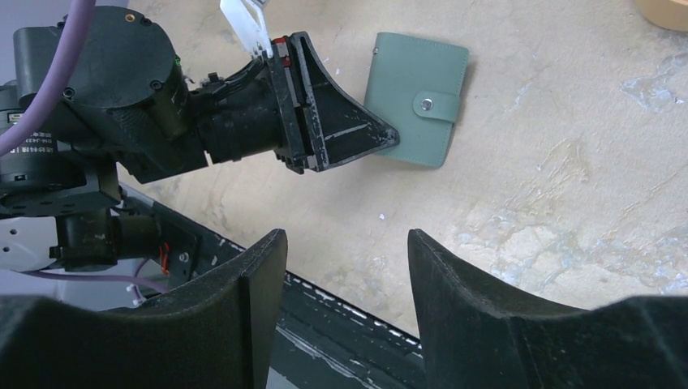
Input: Find the true width of the card holder. Report lengths in centimeters. Roughly is fine. Reply in plain English.
Output: About 8 cm, judging by the image.
Input: Estimate how far from the lens the card holder is. Report lengths in centimeters. Roughly is fine. Reply in plain English.
Output: I'd estimate 30 cm.
